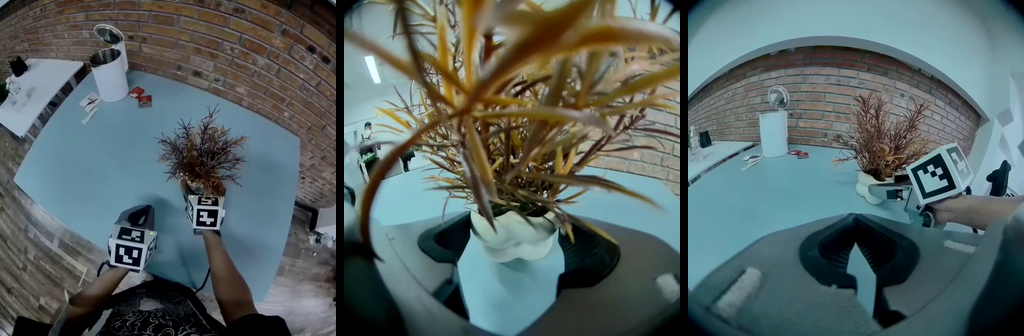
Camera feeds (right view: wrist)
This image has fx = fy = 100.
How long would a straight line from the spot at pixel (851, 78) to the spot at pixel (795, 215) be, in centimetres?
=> 70.7 centimetres
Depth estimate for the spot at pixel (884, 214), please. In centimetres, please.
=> 23.5 centimetres
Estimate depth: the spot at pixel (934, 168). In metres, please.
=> 0.118 metres
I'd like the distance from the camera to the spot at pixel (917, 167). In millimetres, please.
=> 140 millimetres
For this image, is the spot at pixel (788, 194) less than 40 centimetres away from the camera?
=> yep
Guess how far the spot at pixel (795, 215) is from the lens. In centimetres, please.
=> 18.9 centimetres
